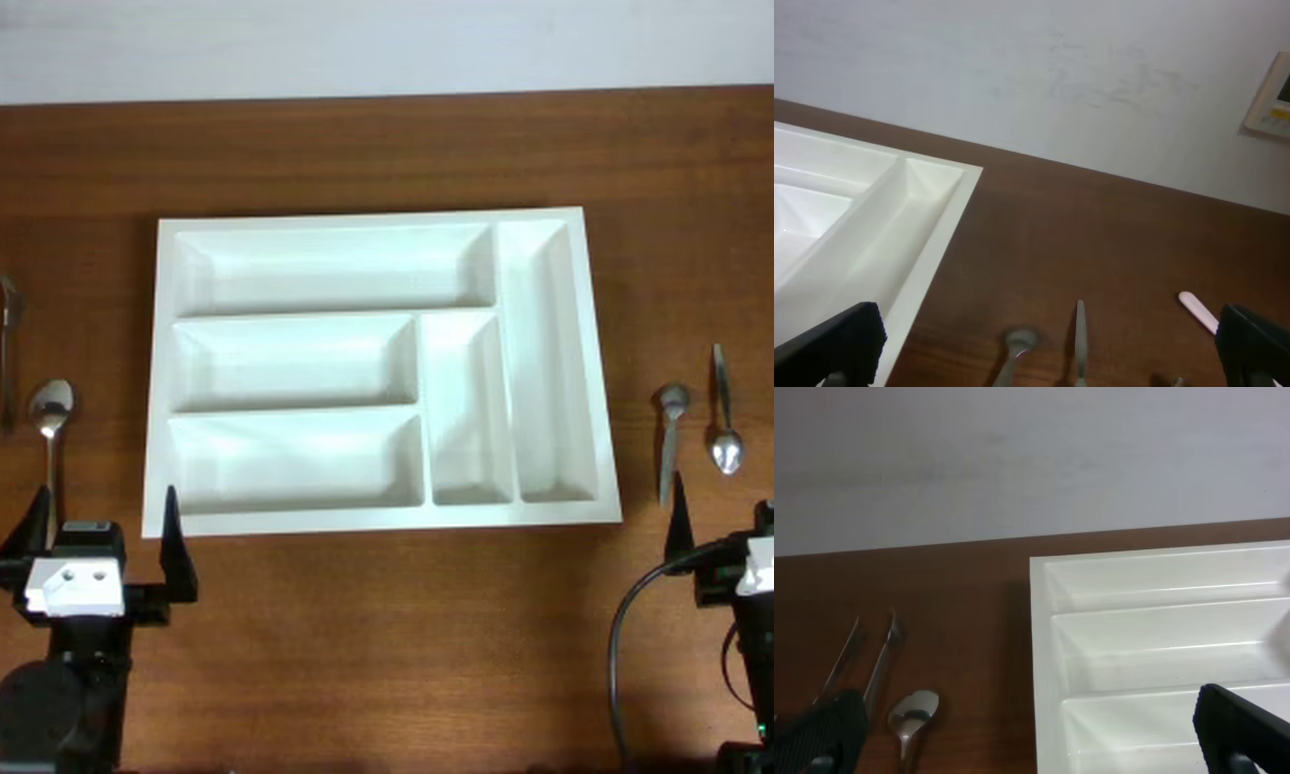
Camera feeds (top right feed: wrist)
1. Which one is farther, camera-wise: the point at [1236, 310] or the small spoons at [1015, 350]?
The small spoons at [1015, 350].
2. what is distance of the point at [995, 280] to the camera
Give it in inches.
About 13.6 inches.
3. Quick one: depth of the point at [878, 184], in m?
About 0.370 meters.
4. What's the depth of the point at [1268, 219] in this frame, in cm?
About 61.0 centimeters.
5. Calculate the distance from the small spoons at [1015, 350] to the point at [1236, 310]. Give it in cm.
About 23.1 centimeters.
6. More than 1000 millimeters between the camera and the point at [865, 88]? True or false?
False.
